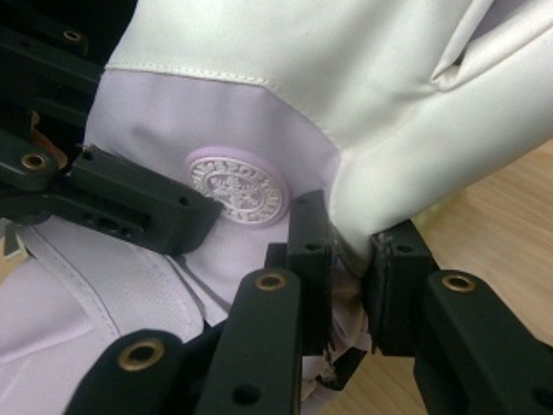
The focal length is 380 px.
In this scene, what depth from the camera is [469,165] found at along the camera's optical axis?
0.075 metres

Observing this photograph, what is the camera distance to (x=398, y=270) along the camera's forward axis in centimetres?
7.5

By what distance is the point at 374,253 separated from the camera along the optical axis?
8.6 cm

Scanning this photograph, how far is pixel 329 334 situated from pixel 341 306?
0.014 metres

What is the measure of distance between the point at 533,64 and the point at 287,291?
58mm

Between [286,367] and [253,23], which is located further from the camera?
[253,23]

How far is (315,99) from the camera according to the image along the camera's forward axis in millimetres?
83

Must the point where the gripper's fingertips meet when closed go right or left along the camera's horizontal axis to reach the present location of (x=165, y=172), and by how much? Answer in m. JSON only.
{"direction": "left", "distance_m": 0.047}

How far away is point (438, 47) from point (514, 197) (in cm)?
25.7

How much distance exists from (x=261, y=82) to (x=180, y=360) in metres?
0.057

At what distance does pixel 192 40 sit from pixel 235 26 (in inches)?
0.40

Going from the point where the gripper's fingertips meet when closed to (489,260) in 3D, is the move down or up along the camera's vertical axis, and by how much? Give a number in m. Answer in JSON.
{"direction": "down", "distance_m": 0.031}

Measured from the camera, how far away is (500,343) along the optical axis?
0.052 m

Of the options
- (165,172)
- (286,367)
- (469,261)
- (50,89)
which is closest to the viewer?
(286,367)

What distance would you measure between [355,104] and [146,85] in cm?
4.9

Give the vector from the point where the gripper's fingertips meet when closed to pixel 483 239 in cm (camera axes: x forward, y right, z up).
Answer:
(15.3, 13.4, -1.7)

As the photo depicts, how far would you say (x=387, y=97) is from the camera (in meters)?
0.077

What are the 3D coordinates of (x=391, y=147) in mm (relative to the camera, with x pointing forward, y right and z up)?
(81, 25, 13)

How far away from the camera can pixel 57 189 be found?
10.2 centimetres

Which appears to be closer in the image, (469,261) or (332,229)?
(332,229)

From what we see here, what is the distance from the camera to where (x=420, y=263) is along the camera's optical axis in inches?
2.94

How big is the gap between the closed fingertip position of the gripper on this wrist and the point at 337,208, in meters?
0.023

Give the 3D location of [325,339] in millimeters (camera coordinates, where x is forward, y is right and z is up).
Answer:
(80, 11, -29)

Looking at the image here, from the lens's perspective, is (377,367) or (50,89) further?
(377,367)

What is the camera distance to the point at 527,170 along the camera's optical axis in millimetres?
284

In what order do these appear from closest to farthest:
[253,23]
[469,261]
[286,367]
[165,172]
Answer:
[286,367], [253,23], [165,172], [469,261]

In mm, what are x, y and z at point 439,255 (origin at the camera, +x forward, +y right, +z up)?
(268, 120, -35)
